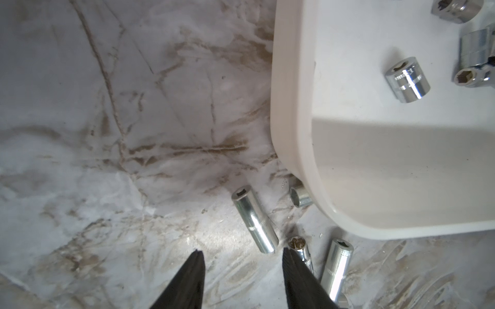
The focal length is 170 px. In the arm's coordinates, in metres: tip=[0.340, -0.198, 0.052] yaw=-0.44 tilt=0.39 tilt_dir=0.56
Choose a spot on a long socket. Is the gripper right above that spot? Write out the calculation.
Long socket: pixel (254, 220)
Where the gripper would land: (233, 222)
Gap right in the image ≈ 0.013 m
Gap up in the image ≈ 0.007 m
Image right, in the arm's axes = (cos(yaw), sin(yaw)) = (cos(-0.44), sin(-0.44)) = (0.905, -0.426)
Image up, in the arm's axes = (-sin(yaw), cos(yaw)) = (0.426, 0.905)
Move = gap right × image right + gap up × image up = 0.013 × (0.905, -0.426) + 0.007 × (0.426, 0.905) = (0.015, 0.001) m
Goal = tip + move = (0.340, -0.198) + (0.015, 0.001) = (0.355, -0.197) m
Length of the move = √(0.015² + 0.001²) = 0.015 m
Lined up (within 0.02 m)? 0.015 < 0.02, so yes
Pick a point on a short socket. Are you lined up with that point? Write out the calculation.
Short socket: pixel (301, 198)
Where the gripper would land: (233, 222)
Gap right in the image ≈ 0.047 m
Gap up in the image ≈ 0.020 m
Image right, in the arm's axes = (cos(yaw), sin(yaw)) = (cos(-0.44), sin(-0.44)) = (0.905, -0.426)
Image up, in the arm's axes = (-sin(yaw), cos(yaw)) = (0.426, 0.905)
Move = gap right × image right + gap up × image up = 0.047 × (0.905, -0.426) + 0.020 × (0.426, 0.905) = (0.051, -0.002) m
Goal = tip + move = (0.340, -0.198) + (0.051, -0.002) = (0.391, -0.200) m
Length of the move = √(0.051² + (-0.002)²) = 0.051 m
Lined up (within 0.02 m)? 0.051 ≥ 0.02, so no
